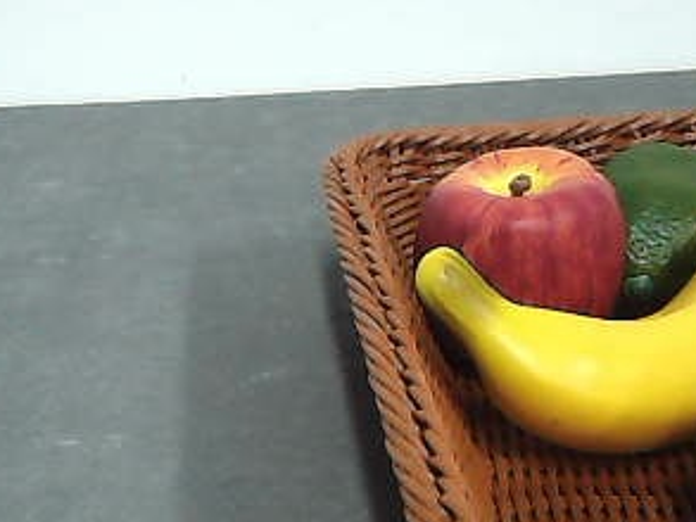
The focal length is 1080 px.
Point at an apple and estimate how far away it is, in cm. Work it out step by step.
Location: (533, 214)
Edges: (425, 202), (625, 242)
Size in the image = sqrt((625 - 425)**2 + (242 - 202)**2) = 204 px
True size ~ 6.5 cm
Depth = focal length * true size / size in the image = 1080 * 6.5 / 204 = 34.4 cm
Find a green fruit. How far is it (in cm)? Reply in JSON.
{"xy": [675, 191], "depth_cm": 38.0}
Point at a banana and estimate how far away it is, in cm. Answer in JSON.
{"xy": [592, 385], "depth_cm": 30.0}
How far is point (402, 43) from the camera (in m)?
0.693
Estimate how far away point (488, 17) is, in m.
0.689
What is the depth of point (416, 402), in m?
0.269
